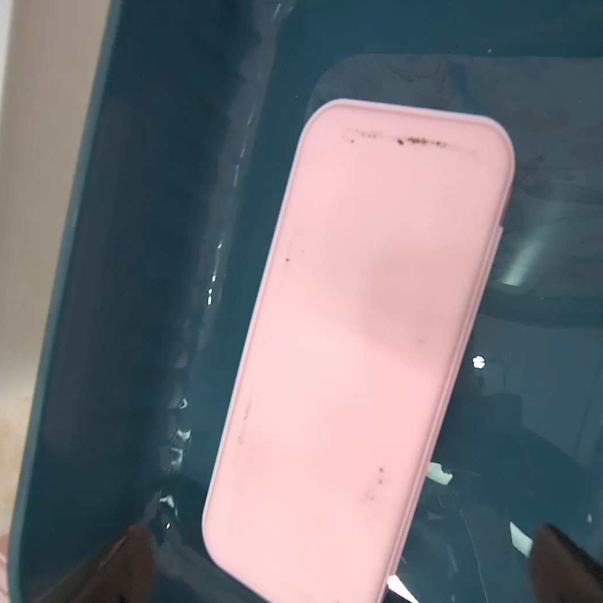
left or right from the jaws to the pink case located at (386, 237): Right.
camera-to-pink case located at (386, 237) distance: 144 millimeters.
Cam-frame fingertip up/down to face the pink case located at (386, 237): Up.
